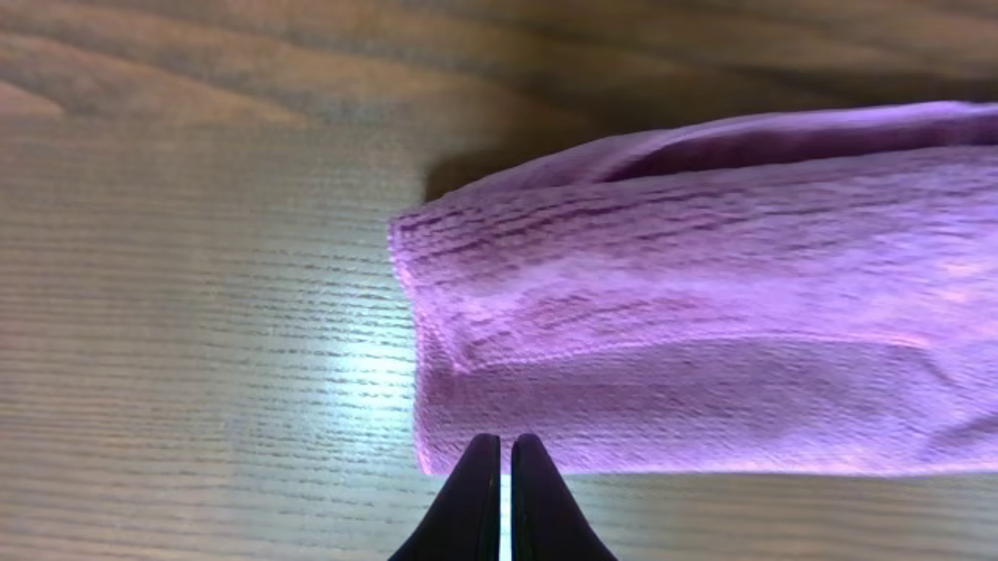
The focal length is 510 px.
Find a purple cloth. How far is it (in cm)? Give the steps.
Location: (702, 290)
Edges: (693, 127), (693, 471)
Span in pixels = 471 - 127 = 344 px
Actual span: about 9.9 cm
Distance from the camera = focal length * actual span / span in pixels = 510 * 9.9 / 344 = 14.7 cm
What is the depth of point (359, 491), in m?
0.19
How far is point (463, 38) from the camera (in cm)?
14.7
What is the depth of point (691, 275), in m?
0.13
